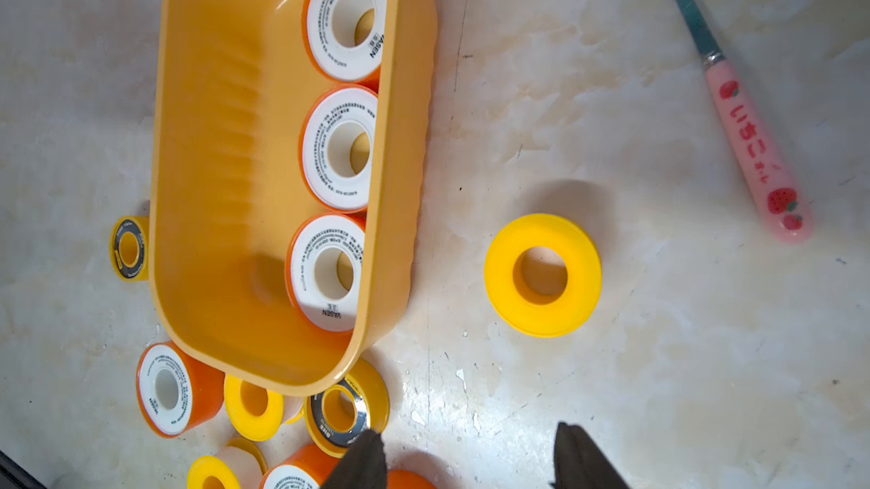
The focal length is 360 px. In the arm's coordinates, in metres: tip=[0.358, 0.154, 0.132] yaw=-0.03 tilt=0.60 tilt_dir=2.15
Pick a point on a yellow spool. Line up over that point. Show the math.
Yellow spool: at (545, 316)
Where the gripper would land: (549, 342)
Gap right in the picture: about 0.002 m
Gap up in the picture: about 0.018 m
Picture right, in the arm's axes = (cos(yaw), sin(yaw)) = (cos(-0.03), sin(-0.03)) = (1.000, -0.030)
Picture up, in the arm's axes = (-sin(yaw), cos(yaw)) = (0.030, 1.000)
Move = gap right * picture right + gap up * picture up = 0.002 * (1.000, -0.030) + 0.018 * (0.030, 1.000) = (0.003, 0.018) m
Goal = tip + move = (0.358, 0.154) + (0.003, 0.018) = (0.361, 0.172) m
Distance to move = sqrt(0.003^2 + 0.018^2) = 0.018 m
Lined up to begin with (within 0.02 m)? 0.018 < 0.02, so yes
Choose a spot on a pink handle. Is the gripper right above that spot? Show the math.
Pink handle: at (784, 210)
Where the gripper would land: (549, 342)
Gap right in the picture: about 0.102 m
Gap up in the picture: about 0.065 m
Picture right, in the arm's axes = (cos(yaw), sin(yaw)) = (cos(-0.03), sin(-0.03)) = (1.000, -0.030)
Picture up, in the arm's axes = (-sin(yaw), cos(yaw)) = (0.030, 1.000)
Move = gap right * picture right + gap up * picture up = 0.102 * (1.000, -0.030) + 0.065 * (0.030, 1.000) = (0.104, 0.062) m
Goal = tip + move = (0.358, 0.154) + (0.104, 0.062) = (0.462, 0.216) m
Distance to move = sqrt(0.104^2 + 0.062^2) = 0.121 m
Lined up (within 0.02 m)? 0.121 >= 0.02, so no
